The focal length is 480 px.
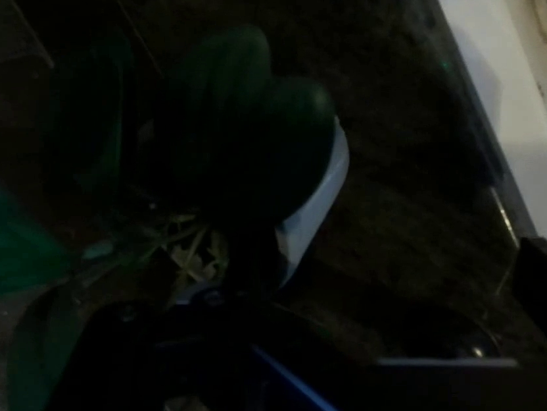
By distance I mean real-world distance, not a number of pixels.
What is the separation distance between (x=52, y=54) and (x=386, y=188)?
16.3 cm

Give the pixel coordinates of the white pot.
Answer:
(311,207)

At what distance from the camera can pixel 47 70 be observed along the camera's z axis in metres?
0.223

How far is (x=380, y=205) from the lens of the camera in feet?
0.715

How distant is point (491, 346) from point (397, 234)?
67 millimetres

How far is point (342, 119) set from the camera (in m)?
0.206

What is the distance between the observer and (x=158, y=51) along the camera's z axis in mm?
251

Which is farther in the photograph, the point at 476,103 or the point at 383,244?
the point at 383,244

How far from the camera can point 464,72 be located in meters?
0.180

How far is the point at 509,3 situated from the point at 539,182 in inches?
2.90

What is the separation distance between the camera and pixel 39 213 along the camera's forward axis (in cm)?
20.8

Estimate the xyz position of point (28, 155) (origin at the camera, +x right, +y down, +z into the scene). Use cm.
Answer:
(-10.5, -2.2, 21.2)

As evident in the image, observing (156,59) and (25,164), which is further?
(156,59)

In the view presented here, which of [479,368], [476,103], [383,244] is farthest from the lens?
[383,244]

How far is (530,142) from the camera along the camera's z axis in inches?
7.69

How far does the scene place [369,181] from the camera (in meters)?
0.215

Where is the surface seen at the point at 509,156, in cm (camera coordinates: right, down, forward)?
(9.5, -2.0, 19.0)

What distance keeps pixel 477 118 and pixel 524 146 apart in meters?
0.028
